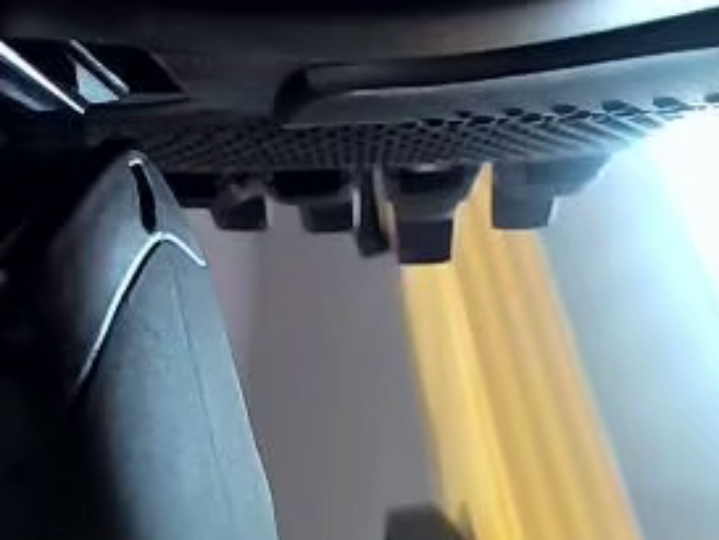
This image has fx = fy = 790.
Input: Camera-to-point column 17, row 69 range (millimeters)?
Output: 64 mm
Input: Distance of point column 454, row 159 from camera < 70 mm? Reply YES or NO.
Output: NO
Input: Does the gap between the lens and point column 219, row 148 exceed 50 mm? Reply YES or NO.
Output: YES
